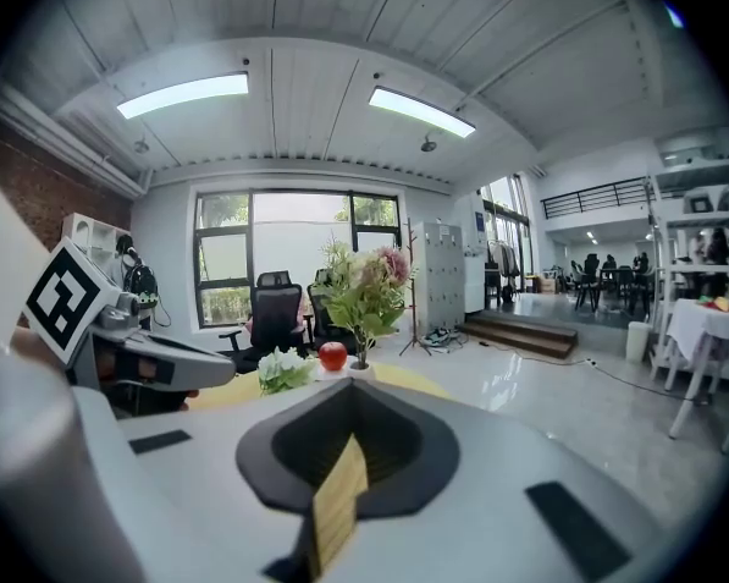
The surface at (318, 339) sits 1.70 metres from the camera.
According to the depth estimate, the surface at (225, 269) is 2.38 metres from the camera.
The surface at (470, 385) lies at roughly 1.44 metres from the camera.
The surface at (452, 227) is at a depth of 2.88 metres.
